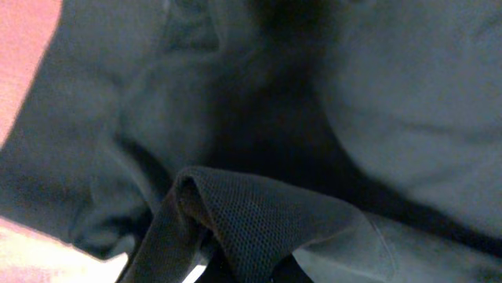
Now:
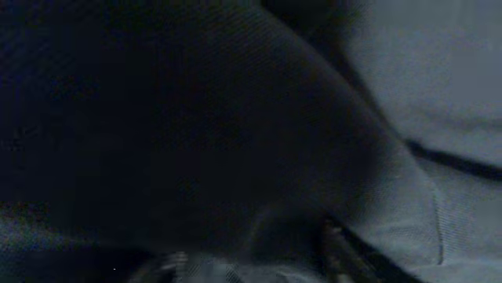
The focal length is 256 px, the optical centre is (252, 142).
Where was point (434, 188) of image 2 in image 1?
[401, 166]
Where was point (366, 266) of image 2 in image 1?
on the gripper
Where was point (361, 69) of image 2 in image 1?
[346, 90]
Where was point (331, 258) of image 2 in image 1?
on the gripper
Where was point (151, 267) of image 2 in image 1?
on the gripper
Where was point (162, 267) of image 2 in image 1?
on the gripper
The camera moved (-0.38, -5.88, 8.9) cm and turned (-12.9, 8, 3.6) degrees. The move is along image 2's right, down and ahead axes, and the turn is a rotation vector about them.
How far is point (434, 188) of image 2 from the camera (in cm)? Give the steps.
In image 1: (401, 166)
Lens distortion: small
With the camera's turn undone = (401, 166) rotated by (12.9, -8, -3.6) degrees = (357, 101)
Parallax in y = 101 - 188 = -87 px
Pixels from centre = 101 - 142 = -41 px
Depth = (focal length · move down - pixels from centre · move ahead) / parallax = (256 · (-5.88) - (-41) · 8.9) / (-87) = (-1505.28 - (-364.9)) / (-87) = -1140.38 / (-87) = 13.1 cm
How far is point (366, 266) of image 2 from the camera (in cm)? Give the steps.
In image 1: it moves with the camera, so can't triangulate
Depth ≈ 6.3 cm
